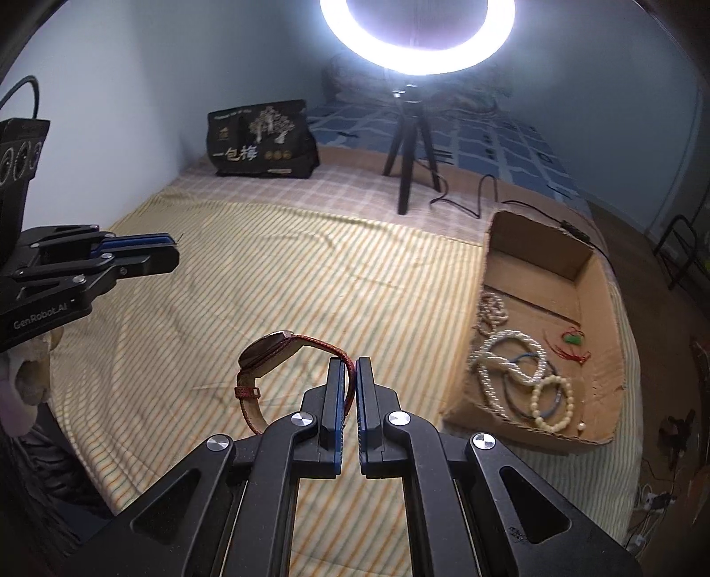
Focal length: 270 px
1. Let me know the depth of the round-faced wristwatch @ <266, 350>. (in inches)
5 inches
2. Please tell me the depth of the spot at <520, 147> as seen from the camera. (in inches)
28 inches
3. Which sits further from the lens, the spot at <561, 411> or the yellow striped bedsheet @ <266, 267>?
the yellow striped bedsheet @ <266, 267>
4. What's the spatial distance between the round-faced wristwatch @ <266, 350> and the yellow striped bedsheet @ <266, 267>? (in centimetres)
23 centimetres
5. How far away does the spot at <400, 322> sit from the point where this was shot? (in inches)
11 inches
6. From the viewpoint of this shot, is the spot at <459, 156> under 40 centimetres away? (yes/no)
no
